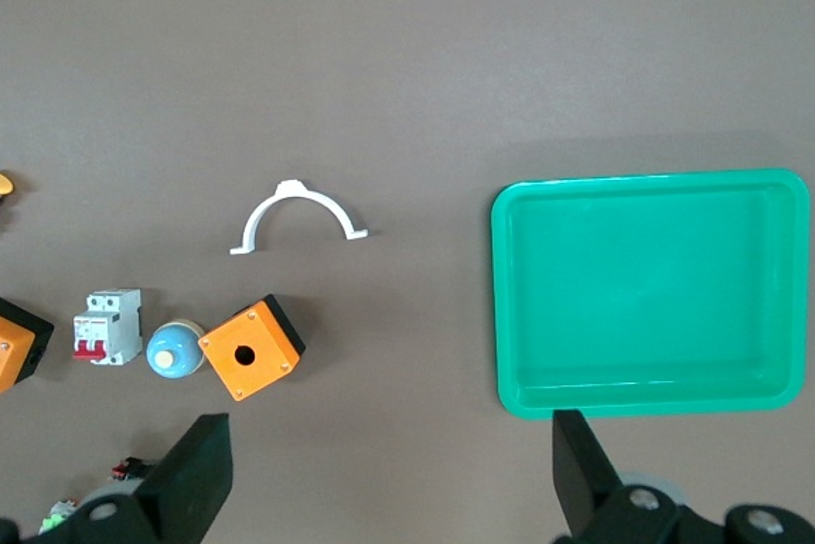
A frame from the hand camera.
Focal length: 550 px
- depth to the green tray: 0.61 m
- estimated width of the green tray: 0.33 m
